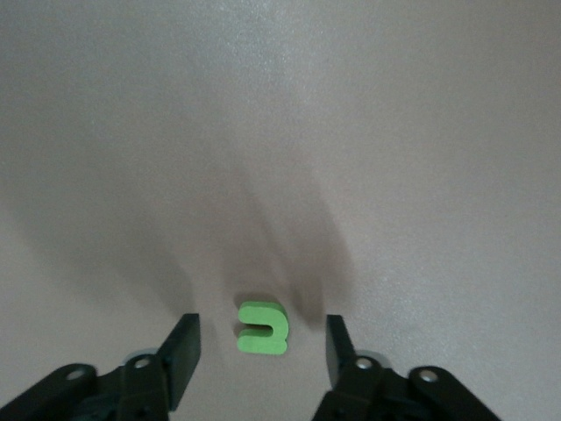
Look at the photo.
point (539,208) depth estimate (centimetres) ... 16
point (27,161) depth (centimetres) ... 16
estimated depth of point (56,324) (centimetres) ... 17
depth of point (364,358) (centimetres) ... 12
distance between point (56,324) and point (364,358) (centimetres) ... 15
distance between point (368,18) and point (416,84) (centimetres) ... 4
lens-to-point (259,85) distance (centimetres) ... 15
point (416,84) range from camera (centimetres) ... 15
